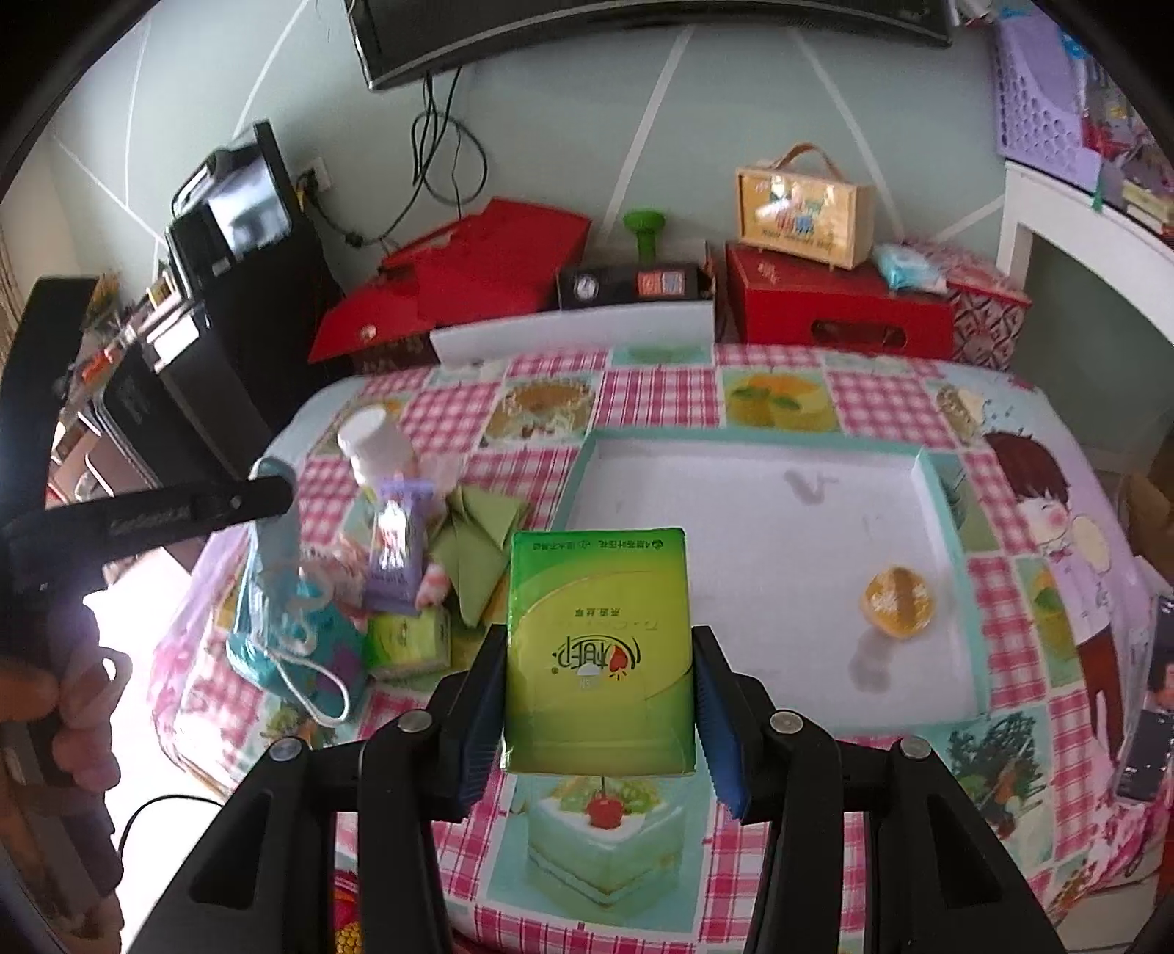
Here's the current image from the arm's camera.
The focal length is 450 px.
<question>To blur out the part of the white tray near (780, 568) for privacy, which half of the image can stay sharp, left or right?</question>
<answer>Left</answer>
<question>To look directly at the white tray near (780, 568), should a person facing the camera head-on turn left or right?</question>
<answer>Left</answer>
